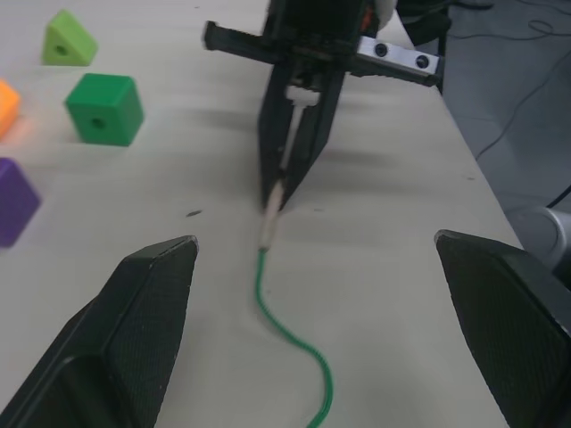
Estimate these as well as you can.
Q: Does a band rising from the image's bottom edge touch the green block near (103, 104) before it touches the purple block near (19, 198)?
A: no
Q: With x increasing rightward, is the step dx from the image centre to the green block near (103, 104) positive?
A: no
